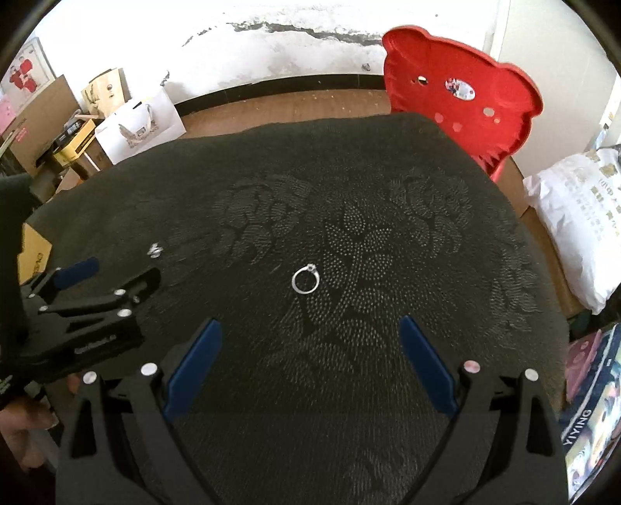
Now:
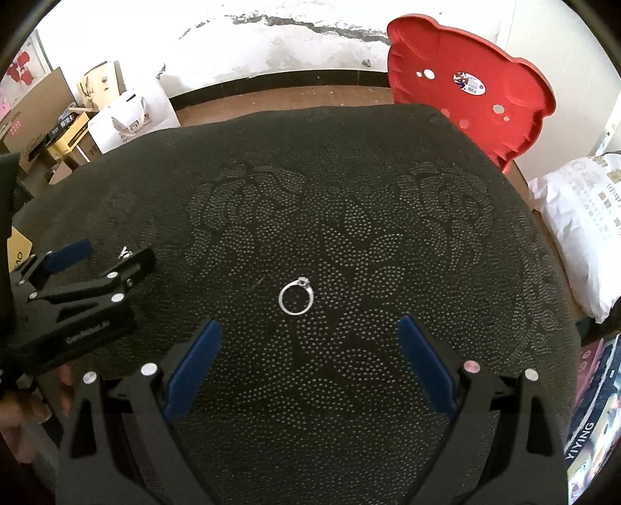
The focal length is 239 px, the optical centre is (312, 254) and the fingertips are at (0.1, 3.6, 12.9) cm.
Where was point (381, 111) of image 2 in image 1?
[374, 122]
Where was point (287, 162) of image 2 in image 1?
[296, 171]
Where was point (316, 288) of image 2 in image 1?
[321, 272]
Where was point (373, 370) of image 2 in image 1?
[368, 337]
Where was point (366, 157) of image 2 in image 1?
[362, 166]
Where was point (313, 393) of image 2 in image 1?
[320, 356]
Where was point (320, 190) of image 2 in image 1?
[323, 194]
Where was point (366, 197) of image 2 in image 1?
[362, 200]
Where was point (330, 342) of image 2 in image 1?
[333, 314]
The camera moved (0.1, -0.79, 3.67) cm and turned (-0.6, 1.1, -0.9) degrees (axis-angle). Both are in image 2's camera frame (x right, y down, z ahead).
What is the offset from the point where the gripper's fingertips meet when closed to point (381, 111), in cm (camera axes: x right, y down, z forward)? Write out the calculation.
In image 1: (374, 122)
Lens distortion: too large to triangulate
Depth ≈ 22.4 cm
Right of the camera ≈ 7.7 cm
Down from the camera ≈ -16.0 cm
From the fingertips = (right, down, depth) - fingertips = (7.7, -16.0, 22.4) - (0.1, 3.6, 12.9) = (7.6, -19.6, 9.5) cm
If I closed now, would that point be between the fingertips? no
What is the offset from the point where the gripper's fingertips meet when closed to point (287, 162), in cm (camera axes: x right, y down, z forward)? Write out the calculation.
In image 1: (296, 171)
Lens distortion: small
With the camera's turn undone = (296, 171) rotated by (0.6, -1.1, 0.9) degrees = (293, 168)
Disparity in x = 293 - 287 = 6 px, too small to triangulate
Depth ≈ 18.6 cm
Right of the camera ≈ -2.0 cm
Down from the camera ≈ -7.6 cm
From the fingertips = (right, down, depth) - fingertips = (-2.0, -7.6, 18.6) - (0.1, 3.6, 12.9) = (-2.1, -11.2, 5.7) cm
If I closed now, would that point be between the fingertips? no
